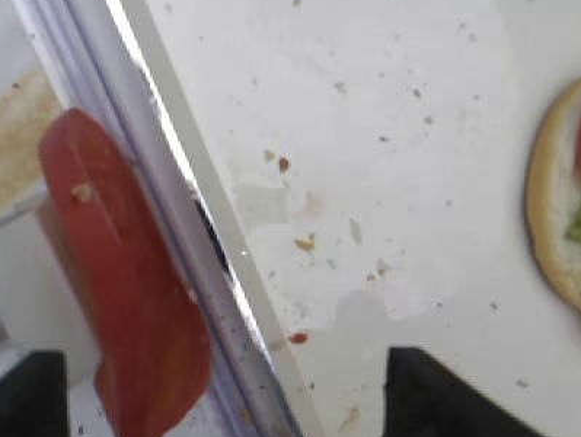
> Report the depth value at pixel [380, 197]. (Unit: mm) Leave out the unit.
221
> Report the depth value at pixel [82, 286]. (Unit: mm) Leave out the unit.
162
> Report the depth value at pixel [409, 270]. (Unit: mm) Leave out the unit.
228
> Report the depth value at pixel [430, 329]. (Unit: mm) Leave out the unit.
233
